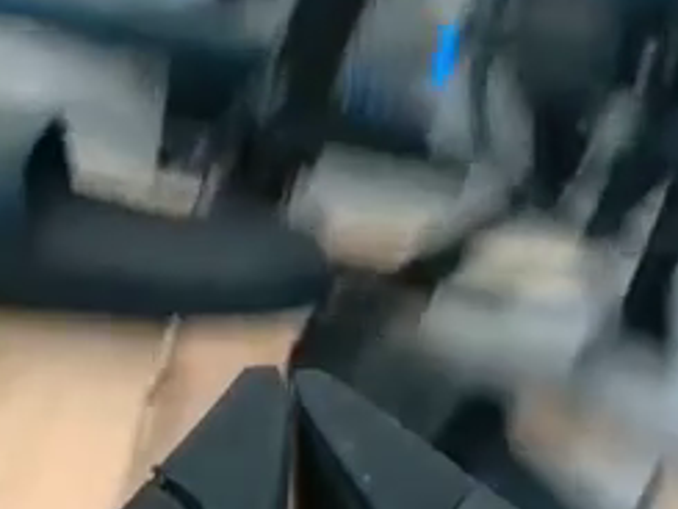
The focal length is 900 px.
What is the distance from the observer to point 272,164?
756 mm

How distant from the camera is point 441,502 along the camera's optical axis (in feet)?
0.237

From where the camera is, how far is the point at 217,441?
0.082m

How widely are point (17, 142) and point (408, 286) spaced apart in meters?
0.413

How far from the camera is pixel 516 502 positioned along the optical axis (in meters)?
0.487

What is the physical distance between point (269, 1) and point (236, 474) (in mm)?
1250

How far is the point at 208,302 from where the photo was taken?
387 millimetres

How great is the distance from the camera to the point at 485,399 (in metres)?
0.507

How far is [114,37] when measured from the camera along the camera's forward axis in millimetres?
1105

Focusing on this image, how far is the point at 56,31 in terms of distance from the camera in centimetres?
111.5

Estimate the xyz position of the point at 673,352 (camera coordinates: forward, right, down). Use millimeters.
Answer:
(788, 271, 81)

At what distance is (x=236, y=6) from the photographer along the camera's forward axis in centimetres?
120.8

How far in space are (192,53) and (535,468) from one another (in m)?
0.743

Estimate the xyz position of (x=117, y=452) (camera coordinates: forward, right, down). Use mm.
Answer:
(307, -78, 69)

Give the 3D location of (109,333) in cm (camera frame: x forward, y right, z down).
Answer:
(37.4, -9.9, 3.4)
